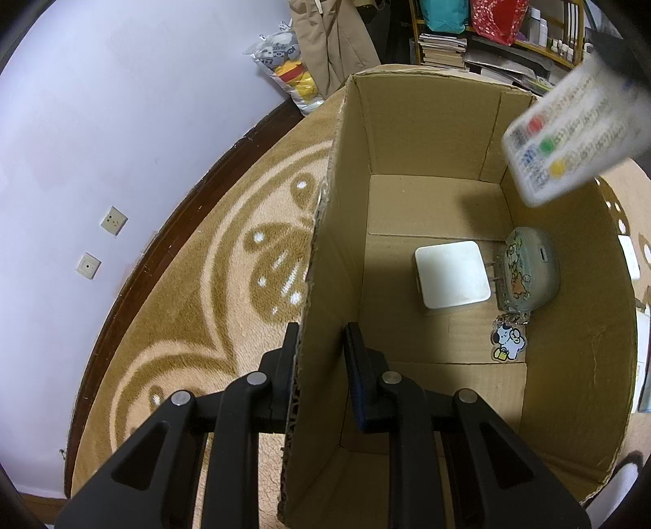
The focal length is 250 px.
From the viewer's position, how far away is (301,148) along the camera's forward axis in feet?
1.01

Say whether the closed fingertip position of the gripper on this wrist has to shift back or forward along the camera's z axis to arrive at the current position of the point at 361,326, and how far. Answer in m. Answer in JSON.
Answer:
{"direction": "forward", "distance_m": 0.045}

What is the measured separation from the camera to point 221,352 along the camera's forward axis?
8.17 inches

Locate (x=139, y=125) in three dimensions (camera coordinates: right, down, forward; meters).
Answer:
(-0.646, -0.495, 0.604)

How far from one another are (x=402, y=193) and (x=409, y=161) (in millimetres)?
30

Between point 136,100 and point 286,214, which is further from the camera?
point 136,100

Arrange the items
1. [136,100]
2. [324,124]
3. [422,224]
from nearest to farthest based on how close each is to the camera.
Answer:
1. [422,224]
2. [324,124]
3. [136,100]

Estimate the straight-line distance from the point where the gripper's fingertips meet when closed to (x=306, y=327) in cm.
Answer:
5.5

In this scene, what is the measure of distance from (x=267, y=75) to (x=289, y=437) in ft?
4.12

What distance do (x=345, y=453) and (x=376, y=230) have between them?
0.570 ft

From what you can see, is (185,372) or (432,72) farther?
(185,372)

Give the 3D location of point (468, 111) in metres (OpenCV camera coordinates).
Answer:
(0.109, -0.115, 0.136)

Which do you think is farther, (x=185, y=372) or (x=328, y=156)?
(x=328, y=156)

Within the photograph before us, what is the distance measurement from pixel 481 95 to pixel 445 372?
0.20 m

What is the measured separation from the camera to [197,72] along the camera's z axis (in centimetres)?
65.0

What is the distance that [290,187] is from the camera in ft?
0.90

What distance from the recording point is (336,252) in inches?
4.31

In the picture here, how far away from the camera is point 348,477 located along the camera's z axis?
128 millimetres

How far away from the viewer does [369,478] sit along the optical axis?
124mm

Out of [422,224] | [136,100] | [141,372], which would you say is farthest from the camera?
[136,100]

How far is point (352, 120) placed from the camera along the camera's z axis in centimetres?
13.4

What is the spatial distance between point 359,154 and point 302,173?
0.13 meters

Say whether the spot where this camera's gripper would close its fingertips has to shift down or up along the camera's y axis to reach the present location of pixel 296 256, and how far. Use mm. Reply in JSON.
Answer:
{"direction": "up", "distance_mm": 44}

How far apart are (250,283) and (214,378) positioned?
97 mm

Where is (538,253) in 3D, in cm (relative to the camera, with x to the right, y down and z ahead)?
(13.0, -0.7, 10.9)

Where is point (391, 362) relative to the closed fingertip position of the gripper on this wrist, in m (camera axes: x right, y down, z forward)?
(0.048, 0.032, 0.028)

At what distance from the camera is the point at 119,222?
2.337ft
